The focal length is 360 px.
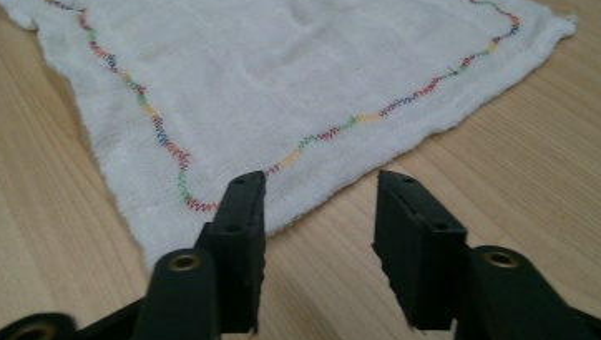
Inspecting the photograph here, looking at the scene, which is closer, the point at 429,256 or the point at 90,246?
the point at 429,256

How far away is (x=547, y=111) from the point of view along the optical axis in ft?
0.653

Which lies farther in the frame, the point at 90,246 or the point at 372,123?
the point at 372,123

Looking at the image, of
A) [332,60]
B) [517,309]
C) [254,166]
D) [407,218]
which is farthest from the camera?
[332,60]

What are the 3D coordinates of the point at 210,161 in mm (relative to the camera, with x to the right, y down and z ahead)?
(-44, -4, 173)

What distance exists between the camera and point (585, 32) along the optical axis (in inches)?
9.43

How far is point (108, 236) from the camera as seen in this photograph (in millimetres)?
151

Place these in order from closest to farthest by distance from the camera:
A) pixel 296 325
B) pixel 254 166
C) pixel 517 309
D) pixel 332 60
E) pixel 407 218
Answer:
pixel 517 309, pixel 407 218, pixel 296 325, pixel 254 166, pixel 332 60

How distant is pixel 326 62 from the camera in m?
0.212

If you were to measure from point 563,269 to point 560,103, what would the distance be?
0.330 ft

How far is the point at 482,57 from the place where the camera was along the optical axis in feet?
0.723

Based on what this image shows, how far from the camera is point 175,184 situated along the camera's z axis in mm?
165

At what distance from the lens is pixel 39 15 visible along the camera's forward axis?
0.756ft

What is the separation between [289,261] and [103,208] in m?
0.086

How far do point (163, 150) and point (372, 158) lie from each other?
10.2cm

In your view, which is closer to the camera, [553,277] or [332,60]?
[553,277]

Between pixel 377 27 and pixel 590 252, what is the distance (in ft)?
0.543

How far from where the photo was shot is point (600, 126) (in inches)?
7.66

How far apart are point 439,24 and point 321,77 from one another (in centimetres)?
9.5

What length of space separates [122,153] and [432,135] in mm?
156

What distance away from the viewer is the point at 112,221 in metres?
0.154

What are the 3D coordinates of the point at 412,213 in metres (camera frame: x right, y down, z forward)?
(0.024, 0.009, 0.079)

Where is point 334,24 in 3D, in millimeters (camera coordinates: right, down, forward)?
(21, -92, 228)
